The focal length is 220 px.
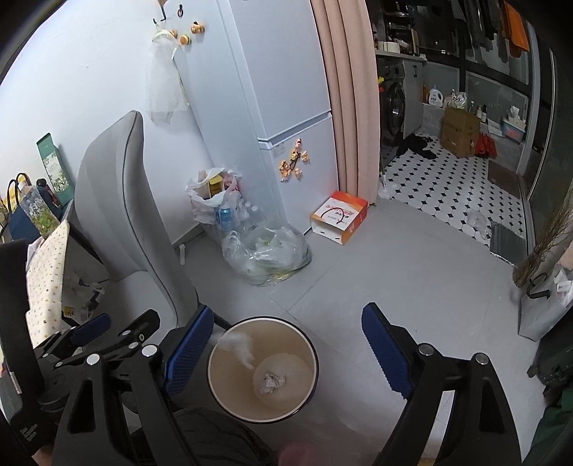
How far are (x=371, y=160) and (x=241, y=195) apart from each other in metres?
0.705

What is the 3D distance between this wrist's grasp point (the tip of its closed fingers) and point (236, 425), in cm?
36.7

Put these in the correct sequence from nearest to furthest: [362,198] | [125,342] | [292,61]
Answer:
[125,342], [292,61], [362,198]

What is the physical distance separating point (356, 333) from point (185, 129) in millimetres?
1277

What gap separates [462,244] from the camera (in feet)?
3.032

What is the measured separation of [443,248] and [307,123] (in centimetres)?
91.9

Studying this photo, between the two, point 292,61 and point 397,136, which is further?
point 397,136

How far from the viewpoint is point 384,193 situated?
129.1cm

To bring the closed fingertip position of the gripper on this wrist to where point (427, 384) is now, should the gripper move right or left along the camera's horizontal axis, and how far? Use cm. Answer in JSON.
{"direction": "right", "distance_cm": 4.6}

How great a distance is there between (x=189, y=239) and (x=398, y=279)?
1.222 m

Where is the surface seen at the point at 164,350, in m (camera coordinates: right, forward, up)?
(-0.048, 0.071, -0.041)

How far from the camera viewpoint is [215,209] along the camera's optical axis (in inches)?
37.83

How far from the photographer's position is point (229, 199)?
99.0 centimetres

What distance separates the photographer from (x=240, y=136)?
2.674ft

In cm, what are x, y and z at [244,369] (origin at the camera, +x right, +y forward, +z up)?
(-11.9, 54.6, -35.0)

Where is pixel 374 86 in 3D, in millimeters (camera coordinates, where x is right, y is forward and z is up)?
(381, 711, 690)

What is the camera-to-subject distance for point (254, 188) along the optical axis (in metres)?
1.023

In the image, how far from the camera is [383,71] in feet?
3.113

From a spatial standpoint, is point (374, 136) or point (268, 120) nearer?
point (268, 120)

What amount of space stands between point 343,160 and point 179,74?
3.187ft

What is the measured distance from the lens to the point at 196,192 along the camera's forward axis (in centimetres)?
105.3

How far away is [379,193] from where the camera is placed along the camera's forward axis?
1.303 metres

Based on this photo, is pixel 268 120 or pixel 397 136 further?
pixel 397 136

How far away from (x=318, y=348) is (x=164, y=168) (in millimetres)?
1143

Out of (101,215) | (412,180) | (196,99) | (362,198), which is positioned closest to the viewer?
(101,215)

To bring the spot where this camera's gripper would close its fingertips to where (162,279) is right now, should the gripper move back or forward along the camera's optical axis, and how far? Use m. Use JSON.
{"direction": "forward", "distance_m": 0.280}

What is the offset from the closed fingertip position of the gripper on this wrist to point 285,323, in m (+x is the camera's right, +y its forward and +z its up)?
(-0.002, 0.323, -0.130)
